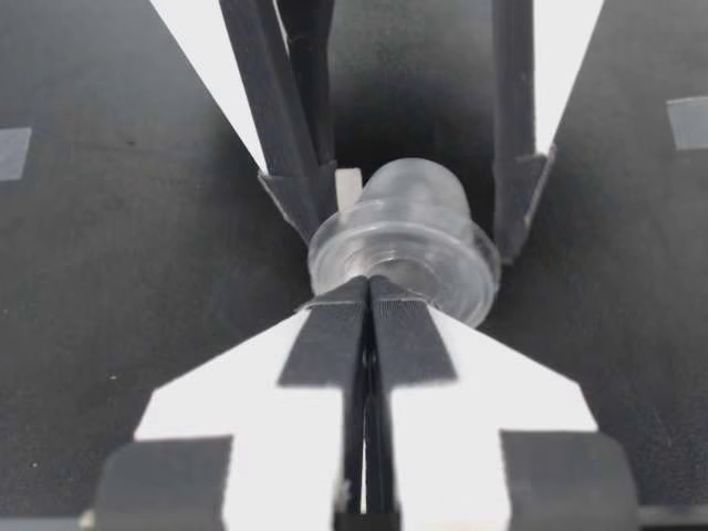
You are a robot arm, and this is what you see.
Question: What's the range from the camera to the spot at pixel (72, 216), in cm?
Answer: 20.3 centimetres

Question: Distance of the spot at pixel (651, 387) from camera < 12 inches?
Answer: yep

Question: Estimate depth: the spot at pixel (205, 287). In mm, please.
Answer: 192 millimetres

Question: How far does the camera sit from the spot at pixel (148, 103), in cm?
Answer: 21.7 centimetres

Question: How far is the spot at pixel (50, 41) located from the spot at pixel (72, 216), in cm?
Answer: 6.7 centimetres

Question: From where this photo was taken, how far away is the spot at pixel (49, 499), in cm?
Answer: 17.2 centimetres

